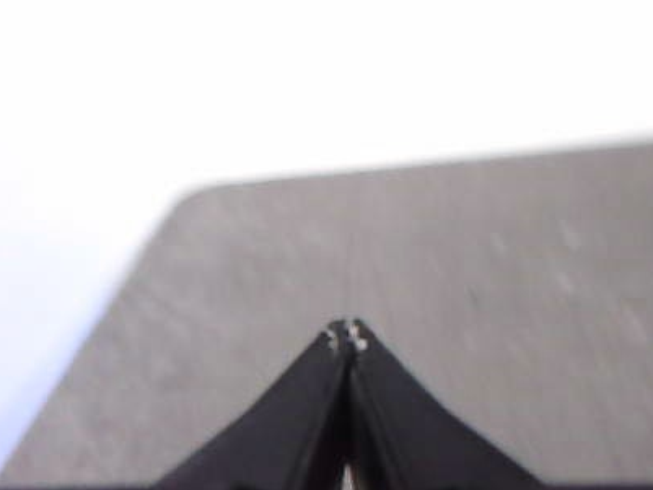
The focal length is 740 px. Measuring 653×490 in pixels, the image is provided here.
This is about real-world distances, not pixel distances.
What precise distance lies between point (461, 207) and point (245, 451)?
2.197 ft

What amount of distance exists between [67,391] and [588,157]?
556 mm

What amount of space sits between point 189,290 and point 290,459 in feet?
2.025

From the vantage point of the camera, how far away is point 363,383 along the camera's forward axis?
0.106 m

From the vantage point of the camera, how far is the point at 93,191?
869 millimetres

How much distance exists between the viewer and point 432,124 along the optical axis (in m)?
0.827

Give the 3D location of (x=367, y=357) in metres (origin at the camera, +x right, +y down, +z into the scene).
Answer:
(0.006, 0.017, 0.116)

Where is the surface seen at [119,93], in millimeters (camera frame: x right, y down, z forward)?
(-230, -169, 820)

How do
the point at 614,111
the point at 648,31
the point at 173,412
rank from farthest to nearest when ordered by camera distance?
the point at 614,111 > the point at 648,31 > the point at 173,412

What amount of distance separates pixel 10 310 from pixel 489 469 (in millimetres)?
908

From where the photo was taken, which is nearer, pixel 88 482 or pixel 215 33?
pixel 88 482

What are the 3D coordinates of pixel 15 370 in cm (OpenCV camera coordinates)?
(-37.5, 15.0, 92.1)

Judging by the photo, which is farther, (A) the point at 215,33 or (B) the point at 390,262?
(A) the point at 215,33

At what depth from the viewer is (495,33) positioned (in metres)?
0.765

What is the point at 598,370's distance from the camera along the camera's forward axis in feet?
1.677

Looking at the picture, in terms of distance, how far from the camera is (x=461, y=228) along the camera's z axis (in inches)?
27.69

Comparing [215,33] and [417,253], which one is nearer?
[417,253]

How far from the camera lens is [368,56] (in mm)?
791

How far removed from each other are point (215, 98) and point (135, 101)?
0.291 feet

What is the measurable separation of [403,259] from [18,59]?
0.469m

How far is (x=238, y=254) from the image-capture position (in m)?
0.737

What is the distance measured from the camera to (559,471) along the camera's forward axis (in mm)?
447

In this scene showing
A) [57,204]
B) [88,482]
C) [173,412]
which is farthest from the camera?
[57,204]
